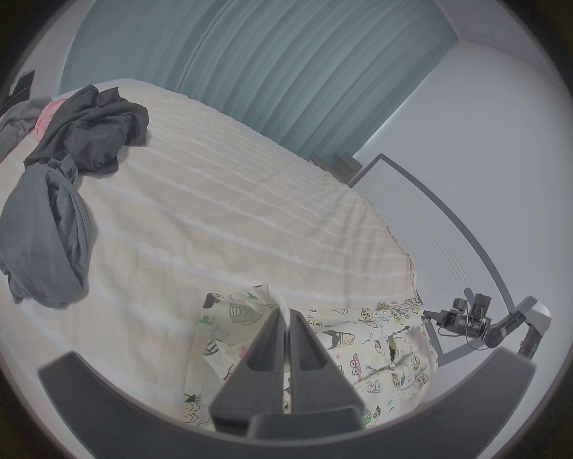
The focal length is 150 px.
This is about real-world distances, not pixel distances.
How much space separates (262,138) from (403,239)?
1.078 m

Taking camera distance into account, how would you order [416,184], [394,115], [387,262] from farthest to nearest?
[394,115], [416,184], [387,262]

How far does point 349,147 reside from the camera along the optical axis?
1428 mm

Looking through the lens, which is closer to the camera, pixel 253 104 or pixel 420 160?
pixel 420 160

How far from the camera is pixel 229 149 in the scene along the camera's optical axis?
1.617 feet

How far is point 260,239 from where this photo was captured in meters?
0.300

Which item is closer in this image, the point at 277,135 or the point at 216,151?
the point at 216,151

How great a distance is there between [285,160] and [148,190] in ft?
2.308

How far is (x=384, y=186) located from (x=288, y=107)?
1.000 metres

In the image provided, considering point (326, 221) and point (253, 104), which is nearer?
point (326, 221)

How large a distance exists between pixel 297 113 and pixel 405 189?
1038 millimetres

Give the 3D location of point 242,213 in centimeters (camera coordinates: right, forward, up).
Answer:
(-9.2, 31.8, 3.4)

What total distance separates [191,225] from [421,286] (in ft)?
3.427

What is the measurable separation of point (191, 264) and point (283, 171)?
552 mm

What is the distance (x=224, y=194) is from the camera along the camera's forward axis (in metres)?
0.324

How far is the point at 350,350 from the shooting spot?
0.207 meters

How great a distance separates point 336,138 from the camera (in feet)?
4.438

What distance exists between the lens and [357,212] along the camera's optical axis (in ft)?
2.273

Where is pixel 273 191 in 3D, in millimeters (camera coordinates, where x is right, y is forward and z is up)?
(-40, 463, 115)

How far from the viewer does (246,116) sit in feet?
3.540

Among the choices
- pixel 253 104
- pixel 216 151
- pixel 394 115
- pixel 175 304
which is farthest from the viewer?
pixel 394 115

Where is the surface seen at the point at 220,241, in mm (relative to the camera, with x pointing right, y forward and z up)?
(-108, 243, -19)

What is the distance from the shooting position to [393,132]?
3.589ft
